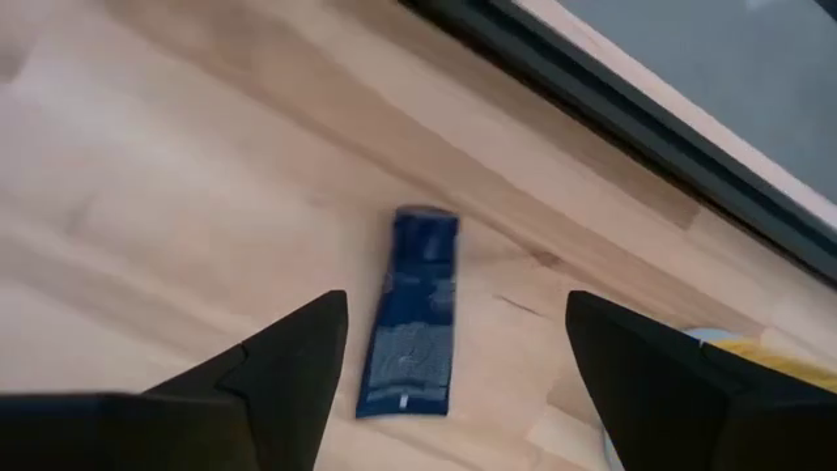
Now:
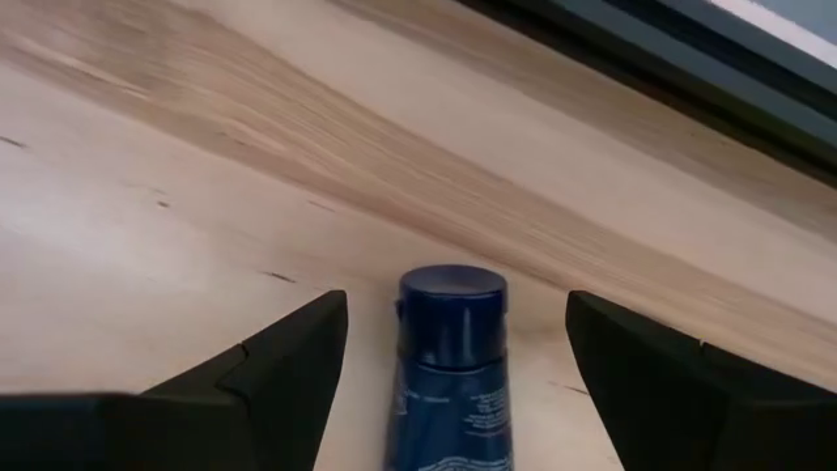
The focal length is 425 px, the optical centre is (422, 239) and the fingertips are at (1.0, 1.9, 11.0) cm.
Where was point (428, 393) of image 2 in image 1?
[407, 276]
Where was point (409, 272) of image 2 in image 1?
[399, 207]
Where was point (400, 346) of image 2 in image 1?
[393, 248]
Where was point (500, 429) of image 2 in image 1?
[449, 305]
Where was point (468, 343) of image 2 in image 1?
[434, 248]
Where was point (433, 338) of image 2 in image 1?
[414, 243]
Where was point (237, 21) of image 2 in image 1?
[305, 32]
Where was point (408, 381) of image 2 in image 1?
[395, 269]
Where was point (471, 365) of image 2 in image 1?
[435, 261]
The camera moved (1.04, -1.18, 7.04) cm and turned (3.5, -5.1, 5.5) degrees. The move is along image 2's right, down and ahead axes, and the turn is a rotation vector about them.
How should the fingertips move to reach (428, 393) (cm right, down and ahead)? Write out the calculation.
Match in image 1: (407, 276)
Lens distortion: small
Without the rotation = (407, 276) rotated by (-3.5, 5.1, -5.5) degrees = (450, 302)
Shift in y = 302 - 393 = -91 px
Pixels from centre = 302 - 239 = 63 px
Depth = (focal length * move down - pixels from centre * move ahead) / shift = (425 * (-1.18) - 63 * 7.04) / (-91) = (-501.5 - 443.52) / (-91) = -945.02 / (-91) = 10.4 cm
Right of the camera = (x - centre x) * depth / focal length = (428 - 422) * 10.4 / 425 = 0.1 cm
Down from the camera = (y - centre y) * depth / focal length = (393 - 239) * 10.4 / 425 = 3.8 cm
From the fingertips = (right, down, depth) - fingertips = (0.1, 3.8, 10.4) - (1.0, 1.9, 11.0) = (-0.9, 1.9, -0.6) cm
Between the fingers? maybe
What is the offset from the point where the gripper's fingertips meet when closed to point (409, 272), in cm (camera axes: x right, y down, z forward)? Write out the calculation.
Match in image 1: (399, 207)
Lens distortion: small
Without the rotation = (399, 207) rotated by (-3.5, 5.1, -5.5) degrees = (435, 234)
Shift in y = 234 - 272 = -38 px
Pixels from centre = 234 - 239 = -5 px
Depth = (focal length * move down - pixels from centre * move ahead) / shift = (425 * (-1.18) - (-5) * 7.04) / (-38) = (-501.5 - (-35.2)) / (-38) = -466.3 / (-38) = 12.3 cm
Right of the camera = (x - centre x) * depth / focal length = (409 - 422) * 12.3 / 425 = -0.4 cm
Down from the camera = (y - centre y) * depth / focal length = (272 - 239) * 12.3 / 425 = 1.0 cm
From the fingertips = (right, down, depth) - fingertips = (-0.4, 1.0, 12.3) - (1.0, 1.9, 11.0) = (-1.4, -0.9, 1.3) cm
Between the fingers? no
